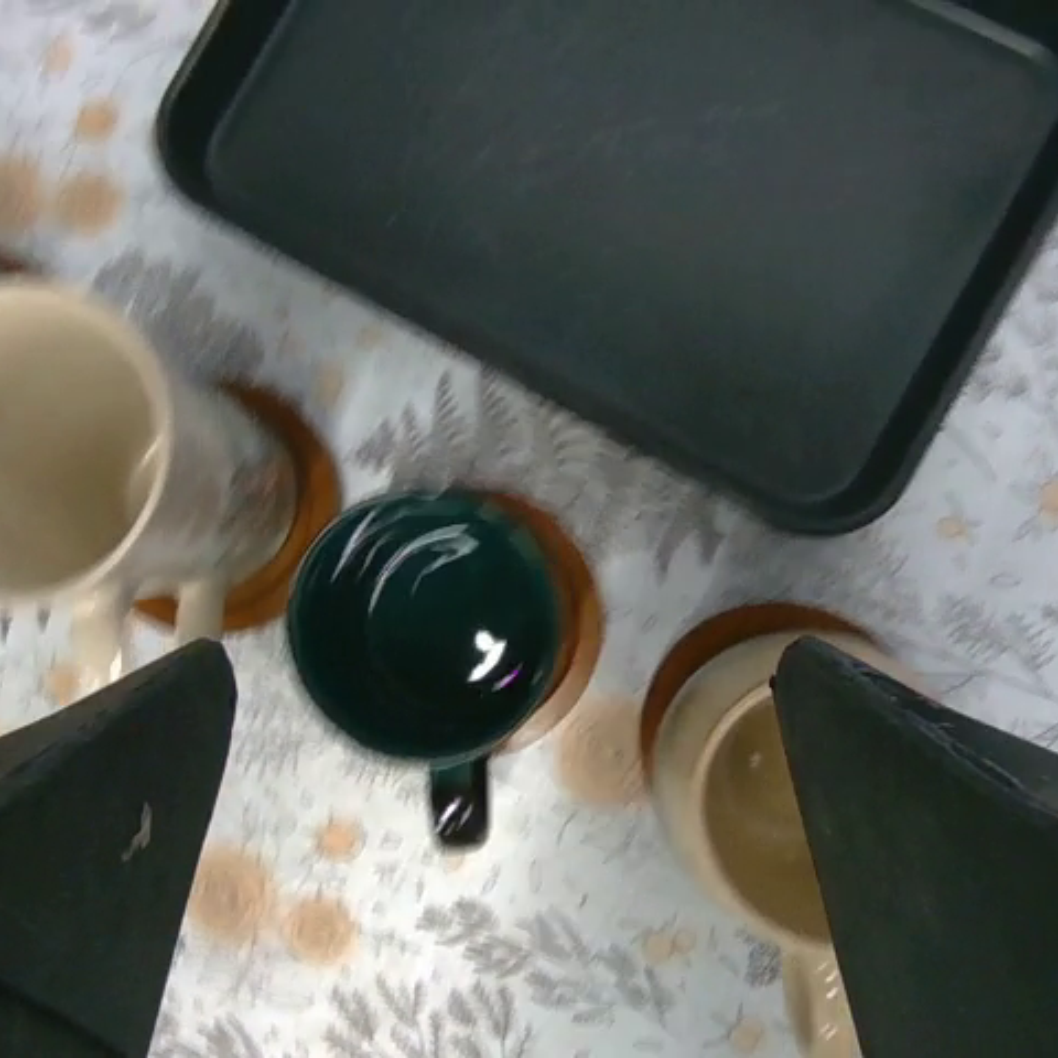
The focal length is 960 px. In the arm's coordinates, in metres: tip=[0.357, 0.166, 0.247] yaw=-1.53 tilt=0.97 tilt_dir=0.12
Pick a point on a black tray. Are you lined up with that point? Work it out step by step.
Black tray: pixel (704, 203)
Spot straight below the gripper: (579, 638)
Offset right in the image ~ 0.054 m
Offset up in the image ~ 0.178 m
Image right, in the arm's axes = (cos(yaw), sin(yaw)) = (cos(-1.53), sin(-1.53)) = (0.041, -0.999)
Image up, in the arm's axes = (-sin(yaw), cos(yaw)) = (0.999, 0.041)
Move = offset right * image right + offset up * image up = 0.054 * (0.041, -0.999) + 0.178 * (0.999, 0.041) = (0.180, -0.047) m
Goal = tip + move = (0.357, 0.166) + (0.180, -0.047) = (0.537, 0.119) m
Length of the move = sqrt(0.180**2 + (-0.047)**2) = 0.186 m
Lined up (within 0.02 m)? 0.186 >= 0.02, so no
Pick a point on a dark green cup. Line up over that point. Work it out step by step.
Dark green cup: pixel (426, 633)
Spot straight below the gripper: (579, 638)
Offset right in the image ~ -0.061 m
Offset up in the image ~ 0.001 m
Image right, in the arm's axes = (cos(yaw), sin(yaw)) = (cos(-1.53), sin(-1.53)) = (0.041, -0.999)
Image up, in the arm's axes = (-sin(yaw), cos(yaw)) = (0.999, 0.041)
Move = offset right * image right + offset up * image up = -0.061 * (0.041, -0.999) + 0.001 * (0.999, 0.041) = (-0.002, 0.061) m
Goal = tip + move = (0.357, 0.166) + (-0.002, 0.061) = (0.355, 0.227) m
Length of the move = sqrt((-0.002)**2 + 0.061**2) = 0.061 m
Lined up before the move (within 0.02 m)? 0.061 >= 0.02, so no
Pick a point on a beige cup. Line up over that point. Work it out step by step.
Beige cup: pixel (76, 483)
Spot straight below the gripper: (579, 638)
Offset right in the image ~ -0.160 m
Offset up in the image ~ 0.053 m
Image right, in the arm's axes = (cos(yaw), sin(yaw)) = (cos(-1.53), sin(-1.53)) = (0.041, -0.999)
Image up, in the arm's axes = (-sin(yaw), cos(yaw)) = (0.999, 0.041)
Move = offset right * image right + offset up * image up = -0.160 * (0.041, -0.999) + 0.053 * (0.999, 0.041) = (0.046, 0.162) m
Goal = tip + move = (0.357, 0.166) + (0.046, 0.162) = (0.403, 0.328) m
Length of the move = sqrt(0.046**2 + 0.162**2) = 0.168 m
Lined up before the move (within 0.02 m)? 0.168 >= 0.02, so no
